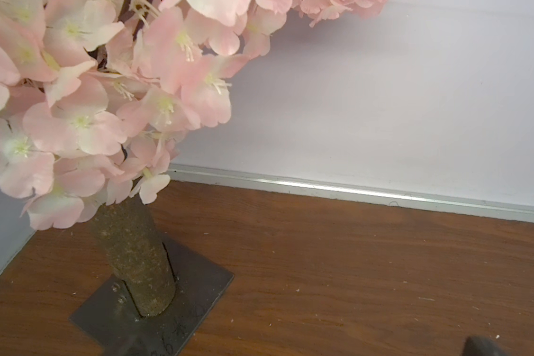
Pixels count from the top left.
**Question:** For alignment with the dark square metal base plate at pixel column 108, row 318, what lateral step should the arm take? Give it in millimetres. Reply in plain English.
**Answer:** With respect to the gripper tips, the lateral displacement of the dark square metal base plate at pixel column 108, row 318 is 228 mm left.

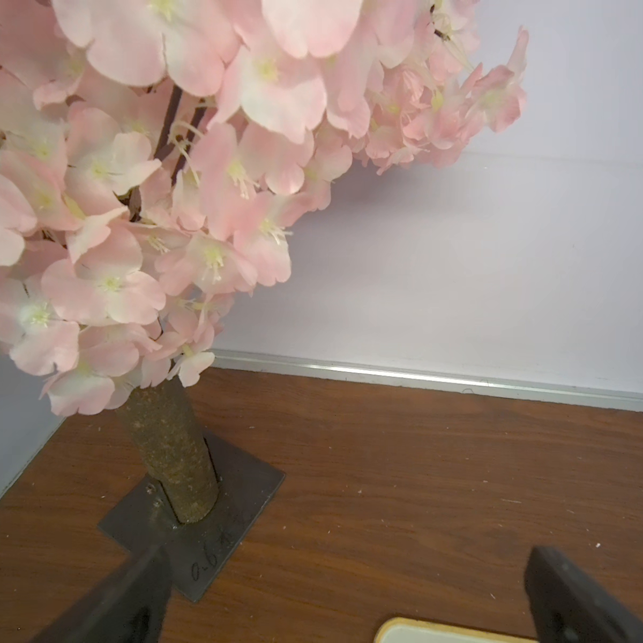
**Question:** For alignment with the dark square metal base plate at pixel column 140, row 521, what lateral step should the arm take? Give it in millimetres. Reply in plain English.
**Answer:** With respect to the gripper tips, the lateral displacement of the dark square metal base plate at pixel column 140, row 521 is 211 mm left.

